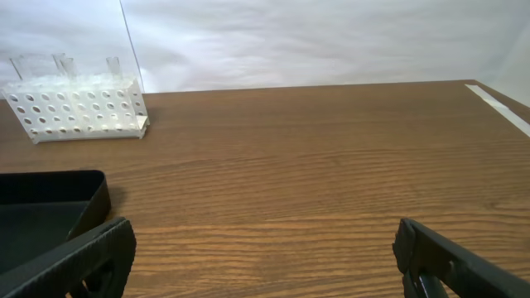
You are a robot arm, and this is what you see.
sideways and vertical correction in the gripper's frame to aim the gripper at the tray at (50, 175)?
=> 0.250 metres to the left; 0.098 metres down.
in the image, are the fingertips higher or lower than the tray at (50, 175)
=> Lower.
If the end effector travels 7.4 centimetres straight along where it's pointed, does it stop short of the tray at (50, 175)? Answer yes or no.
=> Yes.
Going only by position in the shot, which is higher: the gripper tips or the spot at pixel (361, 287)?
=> The gripper tips.
